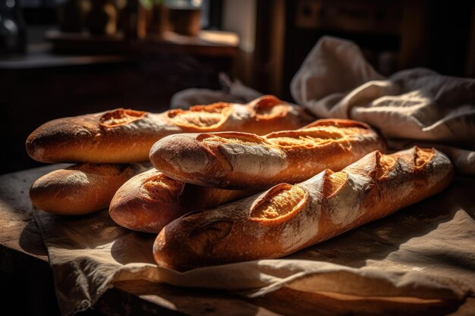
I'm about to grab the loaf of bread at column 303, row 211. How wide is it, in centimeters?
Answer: 6.8
